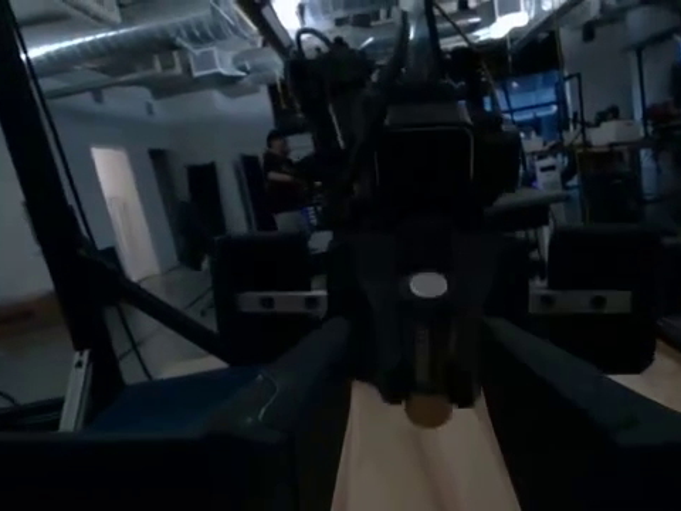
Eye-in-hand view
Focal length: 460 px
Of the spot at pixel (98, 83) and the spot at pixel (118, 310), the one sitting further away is the spot at pixel (98, 83).
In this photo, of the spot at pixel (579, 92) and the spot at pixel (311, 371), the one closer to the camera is the spot at pixel (311, 371).
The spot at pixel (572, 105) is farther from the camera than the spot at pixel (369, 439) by 412 cm.
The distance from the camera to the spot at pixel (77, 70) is 467 cm.
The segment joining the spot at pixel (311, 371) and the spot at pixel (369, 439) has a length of 44 cm.
